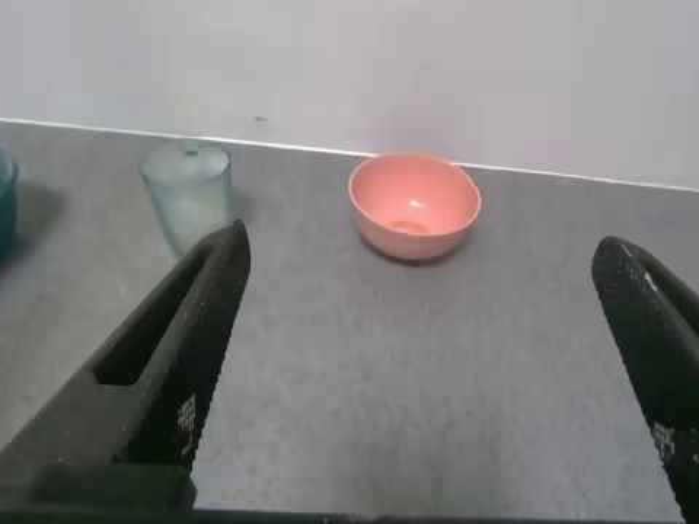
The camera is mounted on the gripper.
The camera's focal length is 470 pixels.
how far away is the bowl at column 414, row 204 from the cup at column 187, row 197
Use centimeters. The distance is about 27.0 centimeters.
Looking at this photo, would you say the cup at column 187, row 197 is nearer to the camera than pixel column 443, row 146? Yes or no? Yes.
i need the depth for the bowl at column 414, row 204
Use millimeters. Roughly 591 millimeters.
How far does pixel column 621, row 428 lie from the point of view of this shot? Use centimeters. I'd estimate 40.6 centimeters.
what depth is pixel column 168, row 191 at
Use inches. Close to 17.8 inches.
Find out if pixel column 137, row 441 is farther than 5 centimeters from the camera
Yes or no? Yes.
